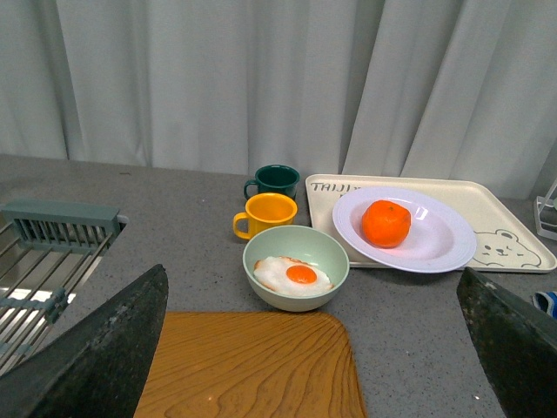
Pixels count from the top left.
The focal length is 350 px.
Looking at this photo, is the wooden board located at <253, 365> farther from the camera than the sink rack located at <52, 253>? No.
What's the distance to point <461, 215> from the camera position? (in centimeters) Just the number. 64.3
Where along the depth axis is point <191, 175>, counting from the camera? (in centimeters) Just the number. 72.4
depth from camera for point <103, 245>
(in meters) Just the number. 0.586
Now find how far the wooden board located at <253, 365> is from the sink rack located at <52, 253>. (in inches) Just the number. 18.3
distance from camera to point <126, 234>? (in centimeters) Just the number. 55.5
